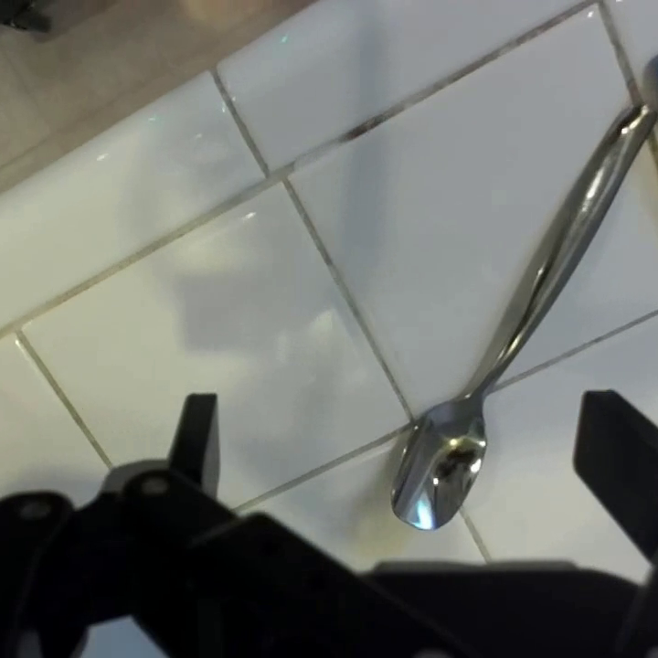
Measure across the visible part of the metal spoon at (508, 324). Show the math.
Physical size: about 15.1 cm
Edges: (409, 522), (602, 138)
Size in the image = sqrt((602 - 409)^2 + (522 - 138)^2) = 430 px
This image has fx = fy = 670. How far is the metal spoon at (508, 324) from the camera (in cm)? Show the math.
Depth = focal length * physical size / size in the image = 670 * 15.1 / 430 = 23.5 cm
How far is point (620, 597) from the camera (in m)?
0.090
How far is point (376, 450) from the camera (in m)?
0.259
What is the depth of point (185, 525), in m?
0.103
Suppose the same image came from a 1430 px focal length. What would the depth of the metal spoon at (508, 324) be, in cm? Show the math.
Depth = focal length * physical size / size in the image = 1430 * 15.1 / 430 = 50.2 cm
